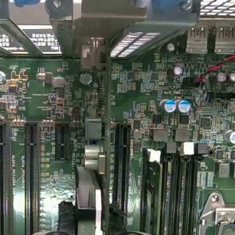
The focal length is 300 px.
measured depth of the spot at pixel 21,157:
20.2 cm
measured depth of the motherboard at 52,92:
20.2 cm
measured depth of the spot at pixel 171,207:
21.9 cm
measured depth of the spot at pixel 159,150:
21.0 cm
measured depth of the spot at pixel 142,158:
21.3 cm
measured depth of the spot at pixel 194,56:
21.1 cm
